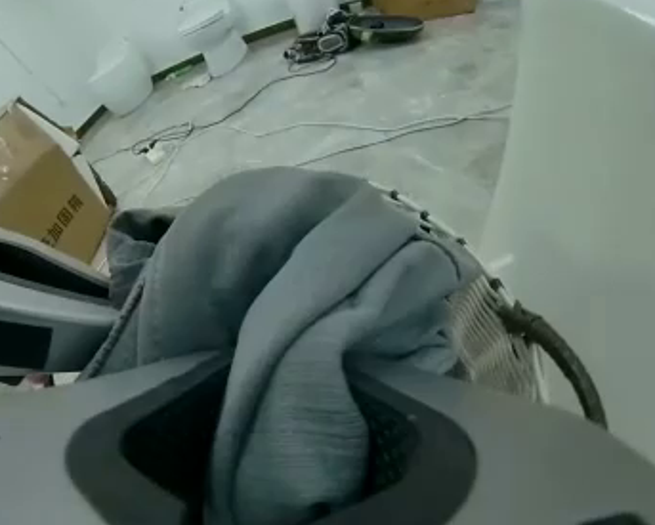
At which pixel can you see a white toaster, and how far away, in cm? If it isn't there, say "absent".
absent
